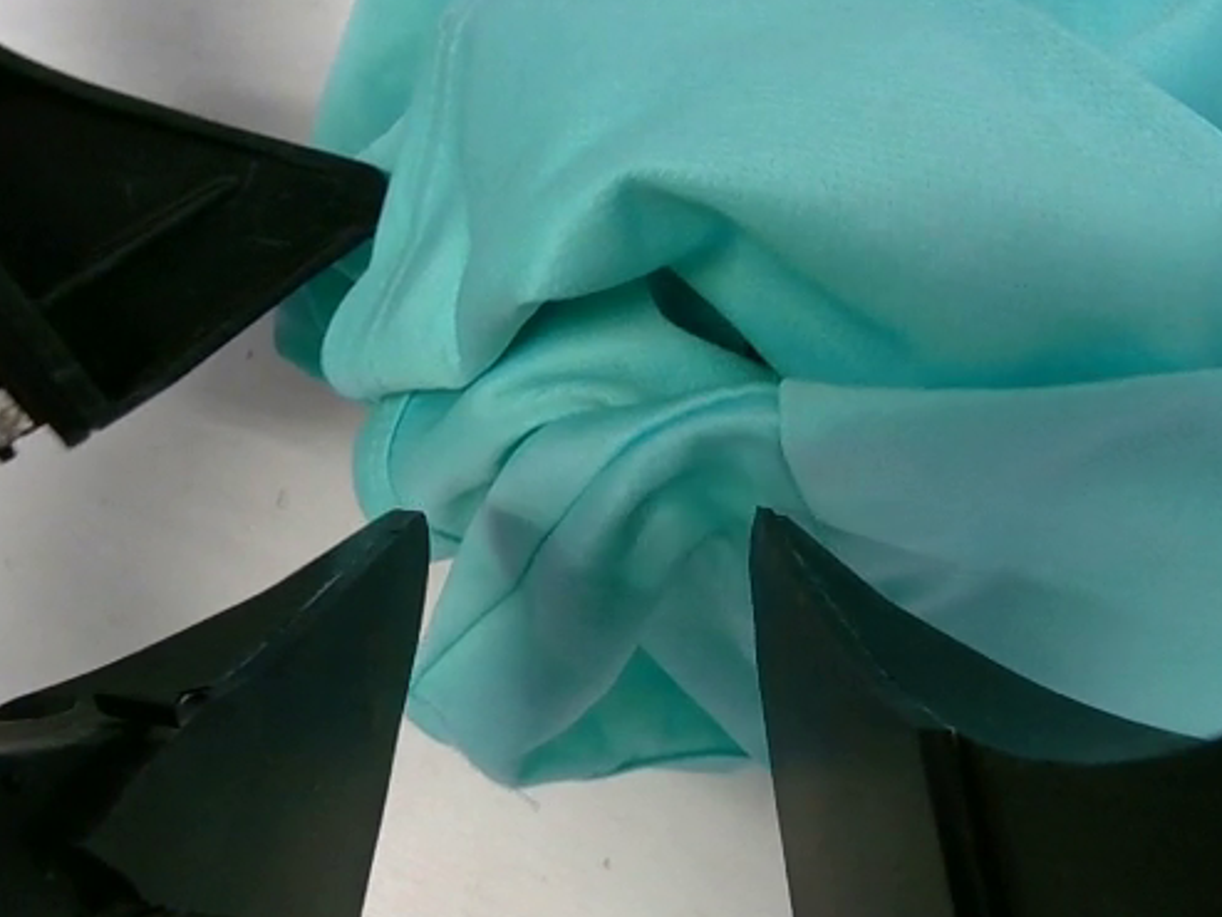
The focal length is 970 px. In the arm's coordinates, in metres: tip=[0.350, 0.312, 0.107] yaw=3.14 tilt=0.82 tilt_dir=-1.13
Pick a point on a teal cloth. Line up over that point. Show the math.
Teal cloth: pixel (1010, 125)
Where the gripper would land: (621, 520)
Gap right in the picture ≈ 0.055 m
Gap up in the picture ≈ 0.062 m
Picture right, in the arm's axes = (cos(yaw), sin(yaw)) = (cos(3.14), sin(3.14)) = (-1.000, 0.002)
Picture up, in the arm's axes = (-sin(yaw), cos(yaw)) = (-0.002, -1.000)
Move = gap right × picture right + gap up × picture up = 0.055 × (-1.000, 0.002) + 0.062 × (-0.002, -1.000) = (-0.055, -0.062) m
Goal = tip + move = (0.350, 0.312) + (-0.055, -0.062) = (0.295, 0.250) m
Distance to move = √((-0.055)² + (-0.062)²) = 0.083 m
Lined up before the move (within 0.02 m)? 0.083 ≥ 0.02, so no
